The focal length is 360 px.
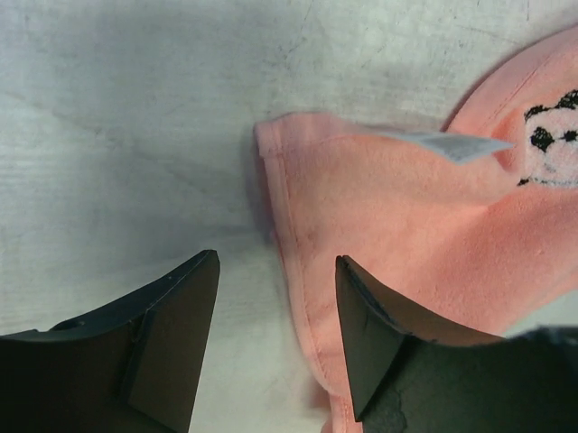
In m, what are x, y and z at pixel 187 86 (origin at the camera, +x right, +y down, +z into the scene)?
(-0.035, -0.048, 0.125)

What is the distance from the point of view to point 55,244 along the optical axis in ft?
0.43

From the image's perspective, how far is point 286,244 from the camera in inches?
6.64

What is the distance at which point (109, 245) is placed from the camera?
141 millimetres

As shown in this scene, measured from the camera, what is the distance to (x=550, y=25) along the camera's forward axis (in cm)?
17.5

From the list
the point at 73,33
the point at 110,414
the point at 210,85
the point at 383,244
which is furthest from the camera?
the point at 383,244

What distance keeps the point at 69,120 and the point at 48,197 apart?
29 millimetres

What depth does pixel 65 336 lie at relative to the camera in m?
0.06

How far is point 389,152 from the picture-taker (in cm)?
15.7

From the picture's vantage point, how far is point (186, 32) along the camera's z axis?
11.7 centimetres

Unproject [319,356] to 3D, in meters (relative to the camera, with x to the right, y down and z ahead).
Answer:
(0.018, 0.078, 0.202)

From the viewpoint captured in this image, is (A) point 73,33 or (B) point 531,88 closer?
(A) point 73,33

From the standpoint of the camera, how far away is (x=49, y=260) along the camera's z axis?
13.4cm

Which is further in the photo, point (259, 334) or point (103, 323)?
point (259, 334)

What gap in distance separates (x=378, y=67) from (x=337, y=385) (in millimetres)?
174

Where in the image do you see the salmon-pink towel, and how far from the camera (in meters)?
[406, 234], 0.190 meters

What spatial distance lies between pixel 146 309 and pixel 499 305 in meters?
0.20

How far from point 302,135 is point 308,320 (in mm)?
100
